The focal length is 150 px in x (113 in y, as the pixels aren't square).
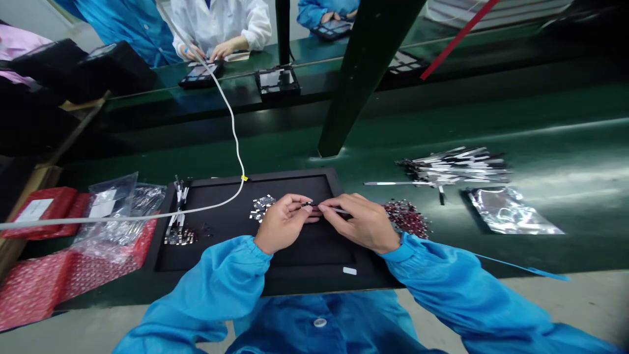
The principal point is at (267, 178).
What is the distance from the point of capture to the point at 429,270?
20.6 centimetres

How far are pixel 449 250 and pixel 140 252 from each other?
542 mm

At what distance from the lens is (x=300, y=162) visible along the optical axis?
407 mm

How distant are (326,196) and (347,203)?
112 mm

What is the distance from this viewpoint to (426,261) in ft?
0.69

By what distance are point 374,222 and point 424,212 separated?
0.679 feet

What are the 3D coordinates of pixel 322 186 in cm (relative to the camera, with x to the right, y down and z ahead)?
(12.7, 2.5, 35.8)

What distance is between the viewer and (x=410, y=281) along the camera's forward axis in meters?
0.22

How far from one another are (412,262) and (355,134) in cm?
39.4

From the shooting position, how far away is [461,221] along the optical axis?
30.5 cm

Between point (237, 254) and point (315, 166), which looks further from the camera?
point (315, 166)

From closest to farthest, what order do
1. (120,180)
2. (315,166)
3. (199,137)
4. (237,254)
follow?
(237,254) → (315,166) → (120,180) → (199,137)

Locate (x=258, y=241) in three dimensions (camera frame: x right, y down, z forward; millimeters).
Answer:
(-14, 130, 241)

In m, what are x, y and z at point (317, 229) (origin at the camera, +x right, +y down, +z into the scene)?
(0.092, 0.127, 0.289)

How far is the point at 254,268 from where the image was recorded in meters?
0.22

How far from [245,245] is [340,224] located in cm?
15.4

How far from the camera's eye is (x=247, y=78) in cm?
106.0

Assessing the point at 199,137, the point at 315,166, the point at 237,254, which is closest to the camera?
the point at 237,254

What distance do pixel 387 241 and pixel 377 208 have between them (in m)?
0.06

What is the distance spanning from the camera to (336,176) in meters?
0.36

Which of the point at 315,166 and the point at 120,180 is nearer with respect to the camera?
the point at 315,166

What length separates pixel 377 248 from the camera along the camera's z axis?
225 mm
